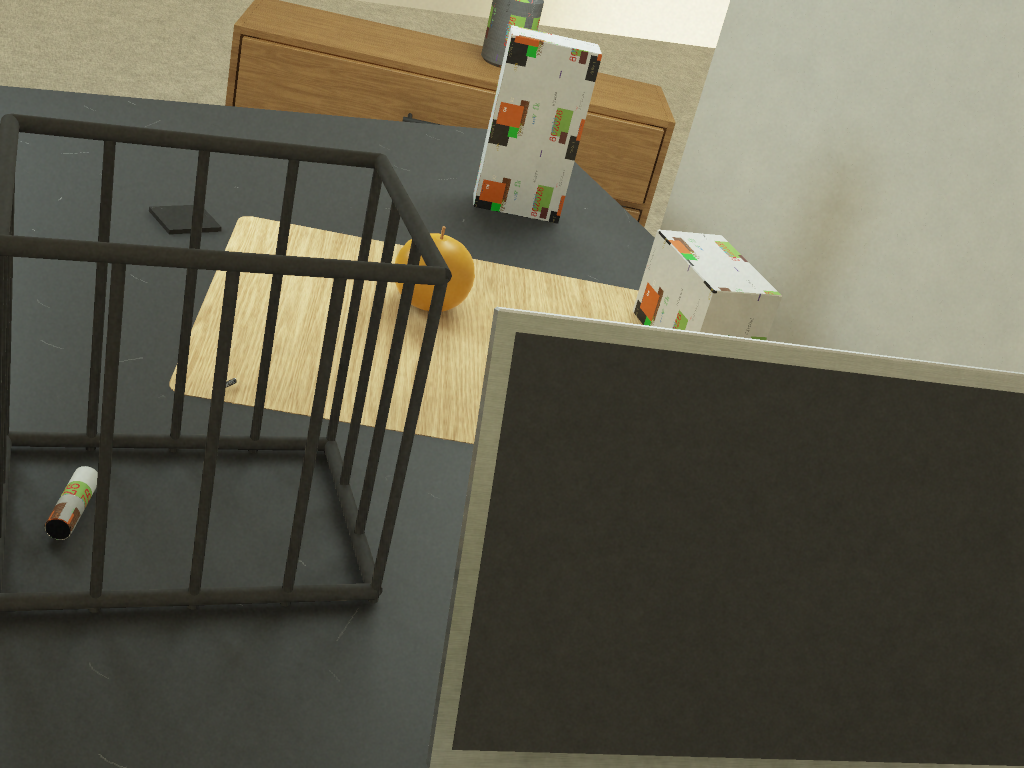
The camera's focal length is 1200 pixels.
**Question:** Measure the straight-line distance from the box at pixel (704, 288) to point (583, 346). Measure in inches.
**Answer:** ~17.2 inches

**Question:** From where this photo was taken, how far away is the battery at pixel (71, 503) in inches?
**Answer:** ~25.4 inches

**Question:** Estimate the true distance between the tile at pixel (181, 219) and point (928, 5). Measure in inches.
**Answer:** ~28.8 inches

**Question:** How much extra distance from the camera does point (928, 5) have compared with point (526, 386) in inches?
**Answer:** ~25.2 inches

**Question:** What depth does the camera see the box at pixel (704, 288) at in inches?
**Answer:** ~37.0 inches

